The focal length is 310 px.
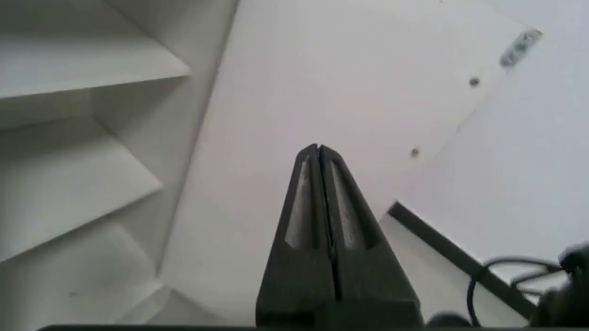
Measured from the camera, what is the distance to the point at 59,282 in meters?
0.358

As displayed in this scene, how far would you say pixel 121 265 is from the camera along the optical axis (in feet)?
1.424

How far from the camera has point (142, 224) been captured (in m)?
0.441

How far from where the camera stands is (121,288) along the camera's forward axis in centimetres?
45.2
